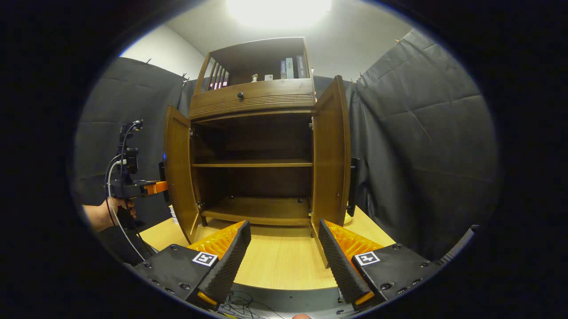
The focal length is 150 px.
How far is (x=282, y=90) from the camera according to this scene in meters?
0.474

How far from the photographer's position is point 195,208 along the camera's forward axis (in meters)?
0.508

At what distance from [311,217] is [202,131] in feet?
2.190

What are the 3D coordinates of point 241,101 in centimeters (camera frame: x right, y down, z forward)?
(-16.9, -26.9, 48.8)

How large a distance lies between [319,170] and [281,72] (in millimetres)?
600

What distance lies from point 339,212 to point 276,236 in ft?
1.398

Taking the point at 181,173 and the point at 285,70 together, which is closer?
the point at 181,173

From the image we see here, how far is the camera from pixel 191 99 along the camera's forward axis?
1.631 feet

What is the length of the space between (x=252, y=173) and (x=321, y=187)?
61.4 cm

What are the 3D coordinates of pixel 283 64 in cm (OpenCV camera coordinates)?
(-0.6, -60.0, 59.9)

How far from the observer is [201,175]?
60.2 centimetres

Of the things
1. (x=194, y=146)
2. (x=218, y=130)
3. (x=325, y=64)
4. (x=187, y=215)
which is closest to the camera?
(x=187, y=215)

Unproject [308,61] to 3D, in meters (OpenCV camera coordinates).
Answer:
(0.105, -0.511, 0.477)

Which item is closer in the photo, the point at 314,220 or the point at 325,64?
the point at 314,220

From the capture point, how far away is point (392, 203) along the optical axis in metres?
0.763

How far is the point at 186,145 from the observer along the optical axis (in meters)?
0.478

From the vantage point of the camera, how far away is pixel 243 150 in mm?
883

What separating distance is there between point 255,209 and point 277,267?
1.211 ft

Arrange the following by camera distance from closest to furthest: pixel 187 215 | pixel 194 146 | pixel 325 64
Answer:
pixel 187 215 < pixel 194 146 < pixel 325 64

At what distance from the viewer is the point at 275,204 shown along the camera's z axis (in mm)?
750

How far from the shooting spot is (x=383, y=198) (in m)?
0.846

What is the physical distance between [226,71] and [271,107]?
27.73 inches

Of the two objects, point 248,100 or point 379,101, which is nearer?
point 248,100
